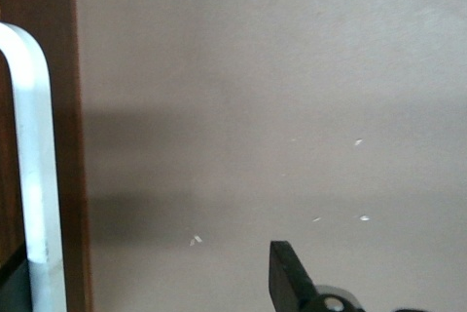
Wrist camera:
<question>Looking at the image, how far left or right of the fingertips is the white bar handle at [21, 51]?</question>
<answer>1.7 inches to the left</answer>
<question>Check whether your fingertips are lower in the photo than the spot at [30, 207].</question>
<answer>yes</answer>
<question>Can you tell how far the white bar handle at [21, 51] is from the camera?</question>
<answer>4.9 inches</answer>
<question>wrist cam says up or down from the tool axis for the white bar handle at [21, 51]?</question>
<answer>up</answer>
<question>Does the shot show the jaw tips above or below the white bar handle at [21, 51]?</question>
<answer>below</answer>
